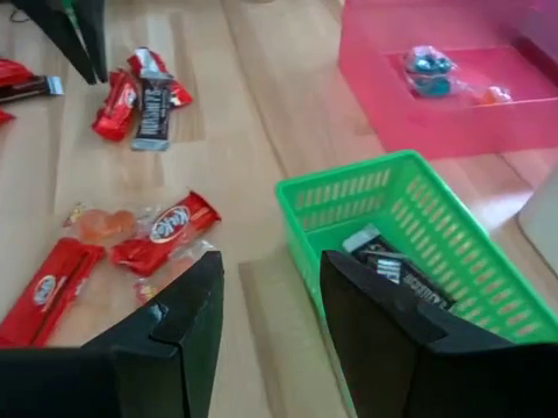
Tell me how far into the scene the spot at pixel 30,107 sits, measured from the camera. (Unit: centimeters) 34.1 centimeters.
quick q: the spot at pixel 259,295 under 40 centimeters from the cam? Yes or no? Yes.
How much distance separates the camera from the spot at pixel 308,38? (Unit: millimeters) 462 millimeters.
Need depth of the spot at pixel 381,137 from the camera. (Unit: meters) 0.363 meters.
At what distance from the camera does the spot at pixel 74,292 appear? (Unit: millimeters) 235 millimeters.
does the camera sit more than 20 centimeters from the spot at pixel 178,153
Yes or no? Yes.
